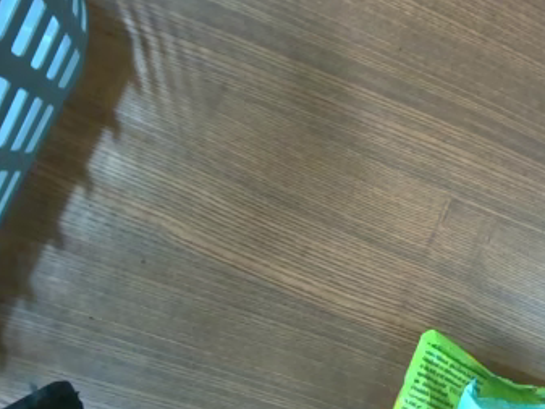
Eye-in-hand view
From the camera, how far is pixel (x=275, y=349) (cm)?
approximately 33.7 centimeters
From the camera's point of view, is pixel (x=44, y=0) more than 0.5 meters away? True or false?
false
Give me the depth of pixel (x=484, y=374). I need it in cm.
approximately 32.4 centimeters
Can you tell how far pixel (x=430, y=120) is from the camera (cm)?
approximately 34.2 centimeters
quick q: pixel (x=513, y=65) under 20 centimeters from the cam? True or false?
false
